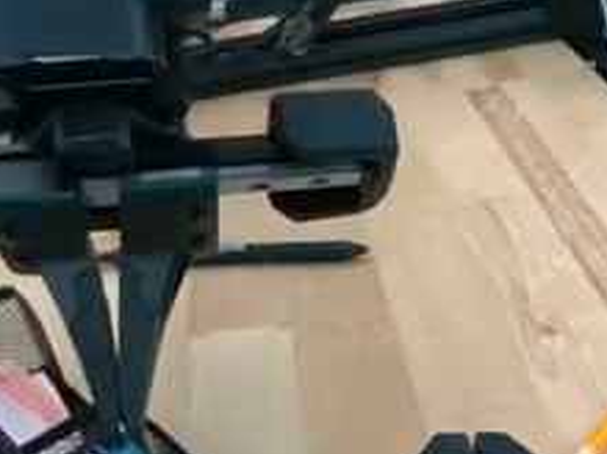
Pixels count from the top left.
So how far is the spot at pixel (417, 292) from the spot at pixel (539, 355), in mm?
76 millimetres

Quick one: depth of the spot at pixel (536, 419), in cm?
34.1 centimetres

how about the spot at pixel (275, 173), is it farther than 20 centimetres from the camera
yes

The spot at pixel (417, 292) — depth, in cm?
43.1 centimetres

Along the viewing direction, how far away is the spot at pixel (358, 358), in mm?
392 millimetres

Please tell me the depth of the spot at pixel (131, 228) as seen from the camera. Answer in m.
0.285 metres

